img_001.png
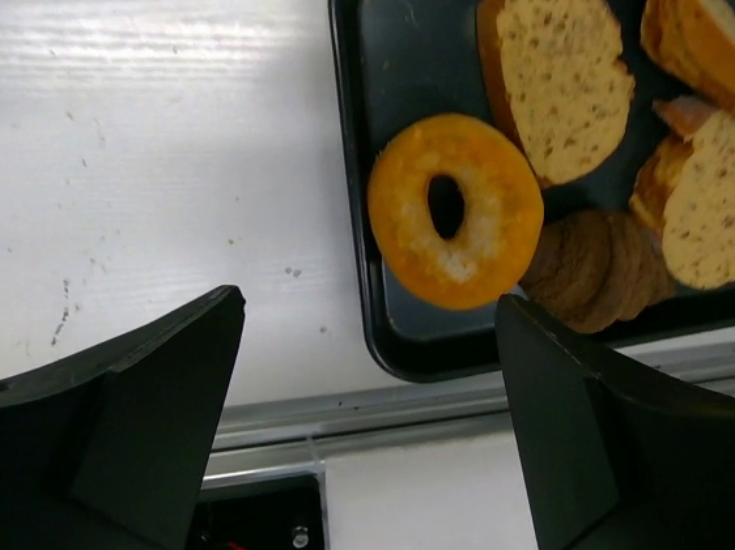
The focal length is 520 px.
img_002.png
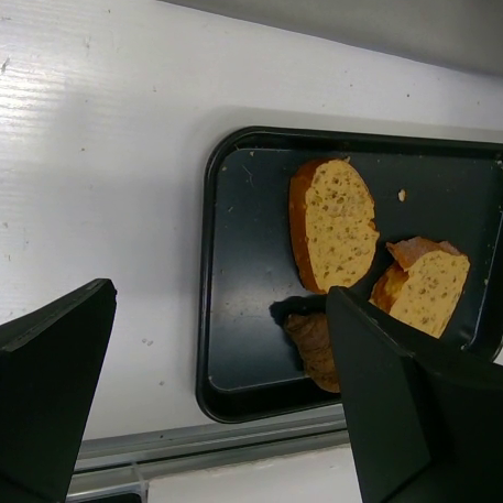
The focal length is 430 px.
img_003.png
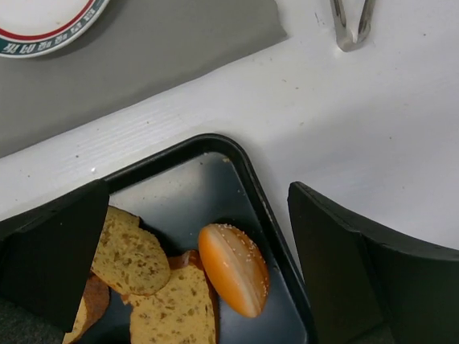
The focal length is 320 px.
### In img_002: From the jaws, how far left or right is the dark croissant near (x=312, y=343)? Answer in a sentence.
It comes to 6.9 centimetres to the right.

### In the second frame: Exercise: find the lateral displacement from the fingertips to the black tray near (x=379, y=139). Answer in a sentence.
It's 11.9 centimetres to the right.

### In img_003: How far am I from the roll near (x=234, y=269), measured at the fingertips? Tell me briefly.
Close to 12.9 centimetres.

